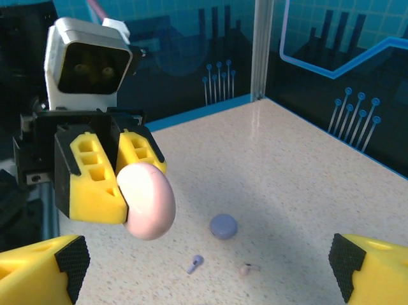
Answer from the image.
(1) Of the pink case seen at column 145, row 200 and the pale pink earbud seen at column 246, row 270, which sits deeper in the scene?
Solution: The pale pink earbud
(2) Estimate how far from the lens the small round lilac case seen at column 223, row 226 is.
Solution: Approx. 45.4 cm
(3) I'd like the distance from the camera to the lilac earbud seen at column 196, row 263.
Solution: Approx. 41.2 cm
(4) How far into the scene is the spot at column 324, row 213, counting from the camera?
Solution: Approx. 48.8 cm
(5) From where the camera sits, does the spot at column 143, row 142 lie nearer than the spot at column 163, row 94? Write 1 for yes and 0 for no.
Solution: 1
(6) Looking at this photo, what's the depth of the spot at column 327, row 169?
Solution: Approx. 58.6 cm
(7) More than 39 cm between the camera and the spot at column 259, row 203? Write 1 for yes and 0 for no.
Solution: 1
